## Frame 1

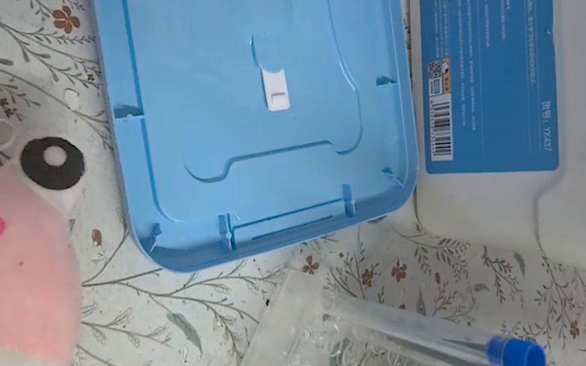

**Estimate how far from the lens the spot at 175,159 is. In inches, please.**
12

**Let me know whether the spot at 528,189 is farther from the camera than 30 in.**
no

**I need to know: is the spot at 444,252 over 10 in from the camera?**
yes

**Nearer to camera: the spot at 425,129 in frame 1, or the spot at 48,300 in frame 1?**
spot at 48,300 in frame 1

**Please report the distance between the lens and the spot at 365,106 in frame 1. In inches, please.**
16

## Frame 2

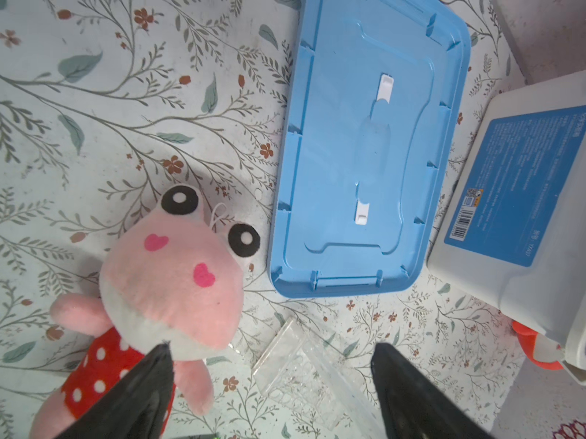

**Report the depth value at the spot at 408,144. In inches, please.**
13

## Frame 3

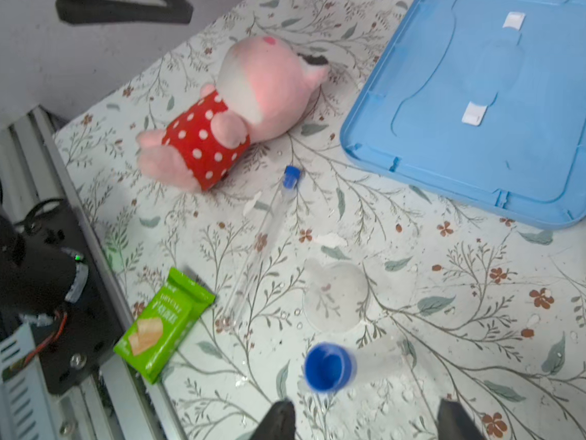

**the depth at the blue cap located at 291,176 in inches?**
14

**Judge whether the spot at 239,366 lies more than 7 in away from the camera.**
yes

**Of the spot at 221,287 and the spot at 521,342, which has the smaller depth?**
spot at 521,342

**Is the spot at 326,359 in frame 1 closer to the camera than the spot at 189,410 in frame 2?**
no

